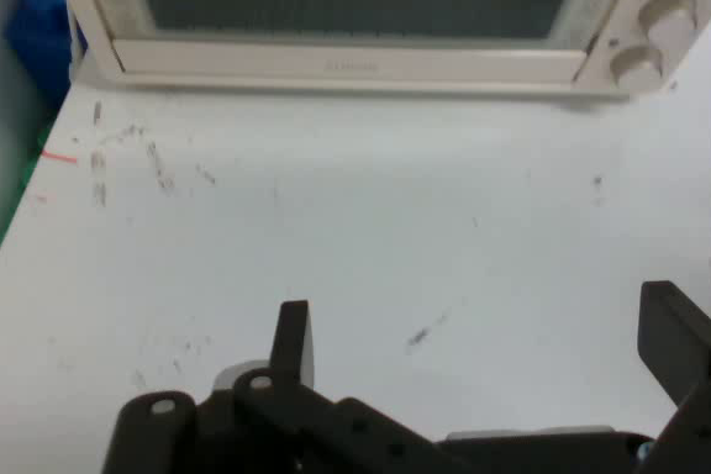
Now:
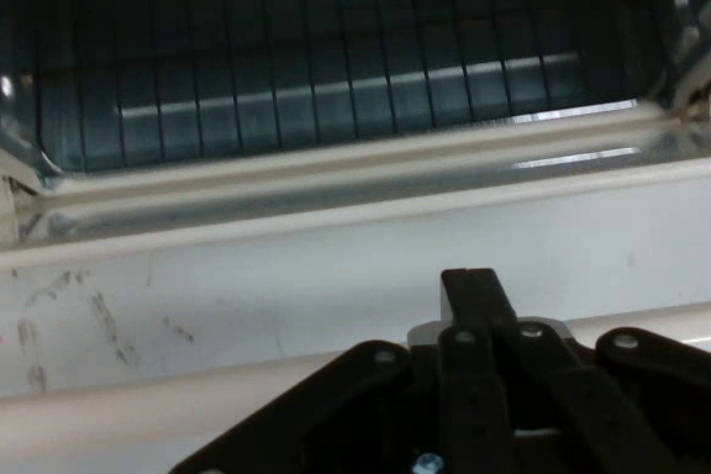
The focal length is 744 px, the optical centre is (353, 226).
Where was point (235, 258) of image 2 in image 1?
[253, 136]
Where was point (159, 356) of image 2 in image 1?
[189, 188]
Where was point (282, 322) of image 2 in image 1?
[279, 179]
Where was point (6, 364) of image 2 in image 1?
[79, 177]
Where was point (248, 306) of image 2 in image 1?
[257, 166]
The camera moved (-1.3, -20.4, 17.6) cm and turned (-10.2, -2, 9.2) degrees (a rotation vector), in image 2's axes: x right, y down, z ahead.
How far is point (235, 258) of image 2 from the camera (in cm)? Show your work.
Match in image 1: (253, 136)
Lens distortion: small
With the camera's turn undone = (253, 136) rotated by (10.2, 2, -9.2) degrees = (252, 14)
Shift in y = 14 - 258 = -244 px
Pixels from centre = 14 - 226 = -212 px
Depth = (focal length × move down - pixels from centre × move ahead) / shift = (744 × (-20.4) - (-212) × 17.6) / (-244) = (-15177.6 - (-3731.2)) / (-244) = -11446.4 / (-244) = 46.9 cm
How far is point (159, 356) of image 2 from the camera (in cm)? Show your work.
Match in image 1: (189, 188)
Lens distortion: small
With the camera's turn undone = (189, 188) rotated by (10.2, 2, -9.2) degrees = (198, 79)
Shift in y = 79 - 356 = -277 px
Pixels from centre = 79 - 226 = -147 px
Depth = (focal length × move down - pixels from centre × move ahead) / shift = (744 × (-20.4) - (-147) × 17.6) / (-277) = (-15177.6 - (-2587.2)) / (-277) = -12590.4 / (-277) = 45.5 cm
